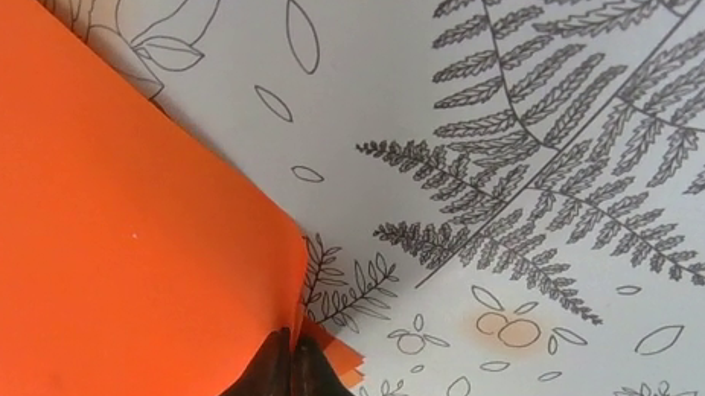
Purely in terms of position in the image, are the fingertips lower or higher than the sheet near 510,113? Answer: In the image, the fingertips appear lower than the sheet near 510,113.
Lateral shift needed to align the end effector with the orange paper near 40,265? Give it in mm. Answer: For the orange paper near 40,265: 64 mm left.
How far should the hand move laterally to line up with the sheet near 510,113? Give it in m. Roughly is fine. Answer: Probably 0.04 m right.
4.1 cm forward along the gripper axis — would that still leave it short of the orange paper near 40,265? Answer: Nope.
